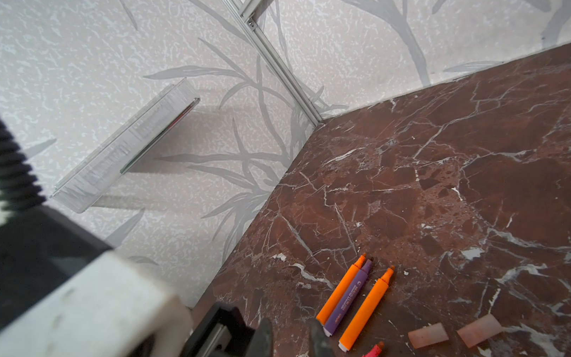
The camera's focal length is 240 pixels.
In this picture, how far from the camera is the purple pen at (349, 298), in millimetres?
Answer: 330 mm
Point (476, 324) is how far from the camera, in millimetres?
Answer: 223 mm
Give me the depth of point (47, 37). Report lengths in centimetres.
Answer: 53.4 cm
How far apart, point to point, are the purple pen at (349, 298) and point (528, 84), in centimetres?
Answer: 41.9 cm
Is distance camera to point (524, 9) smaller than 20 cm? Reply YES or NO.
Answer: NO
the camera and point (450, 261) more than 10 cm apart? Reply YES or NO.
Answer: YES
